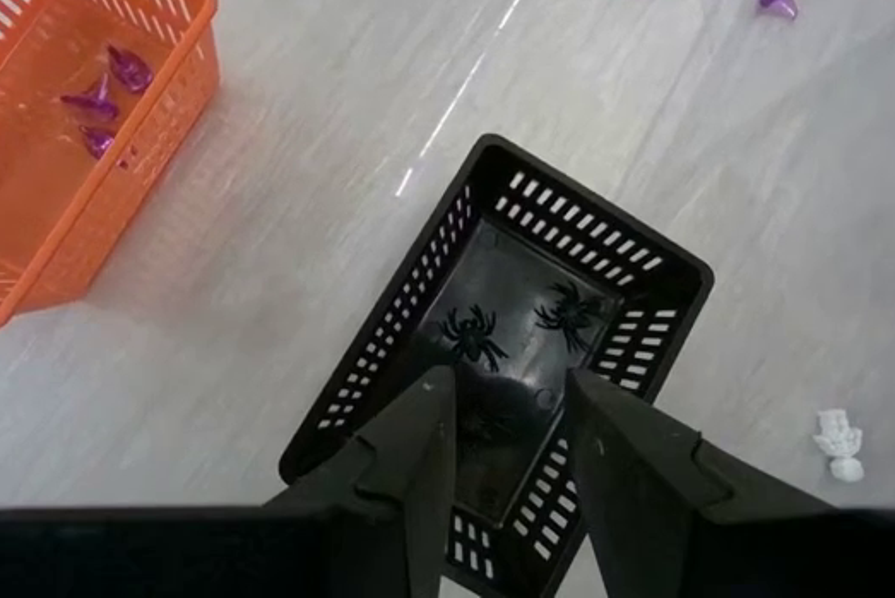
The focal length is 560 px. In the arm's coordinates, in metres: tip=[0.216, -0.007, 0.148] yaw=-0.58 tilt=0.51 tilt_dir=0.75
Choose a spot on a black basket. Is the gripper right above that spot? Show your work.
Black basket: pixel (527, 240)
Spot straight below the gripper: (442, 384)
Gap right in the image ≈ 0.041 m
Gap up in the image ≈ 0.067 m
Image right, in the arm's axes = (cos(yaw), sin(yaw)) = (cos(-0.58), sin(-0.58)) = (0.836, -0.548)
Image up, in the arm's axes = (-sin(yaw), cos(yaw)) = (0.548, 0.836)
Move = gap right × image right + gap up × image up = 0.041 × (0.836, -0.548) + 0.067 × (0.548, 0.836) = (0.071, 0.034) m
Target = tip + move = (0.216, -0.007) + (0.071, 0.034) = (0.287, 0.027) m
Distance to move = √(0.071² + 0.034²) = 0.079 m
Lined up (within 0.02 m)? 0.079 ≥ 0.02, so no
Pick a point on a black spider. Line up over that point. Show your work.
Black spider: pixel (469, 331)
Spot straight below the gripper: (442, 384)
Gap right in the image ≈ 0.013 m
Gap up in the image ≈ 0.024 m
Image right, in the arm's axes = (cos(yaw), sin(yaw)) = (cos(-0.58), sin(-0.58)) = (0.836, -0.548)
Image up, in the arm's axes = (-sin(yaw), cos(yaw)) = (0.548, 0.836)
Move = gap right × image right + gap up × image up = 0.013 × (0.836, -0.548) + 0.024 × (0.548, 0.836) = (0.024, 0.013) m
Target = tip + move = (0.216, -0.007) + (0.024, 0.013) = (0.240, 0.006) m
Distance to move = √(0.024² + 0.013²) = 0.027 m
Lined up to begin with (within 0.02 m)? 0.027 ≥ 0.02, so no
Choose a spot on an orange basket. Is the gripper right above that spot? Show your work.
Orange basket: pixel (24, 206)
Spot straight below the gripper: (442, 384)
Gap right in the image ≈ -0.190 m
Gap up in the image ≈ 0.080 m
Image right, in the arm's axes = (cos(yaw), sin(yaw)) = (cos(-0.58), sin(-0.58)) = (0.836, -0.548)
Image up, in the arm's axes = (-sin(yaw), cos(yaw)) = (0.548, 0.836)
Move = gap right × image right + gap up × image up = -0.190 × (0.836, -0.548) + 0.080 × (0.548, 0.836) = (-0.115, 0.171) m
Target = tip + move = (0.216, -0.007) + (-0.115, 0.171) = (0.101, 0.164) m
Distance to move = √((-0.115)² + 0.171²) = 0.206 m
Lined up (within 0.02 m)? 0.206 ≥ 0.02, so no
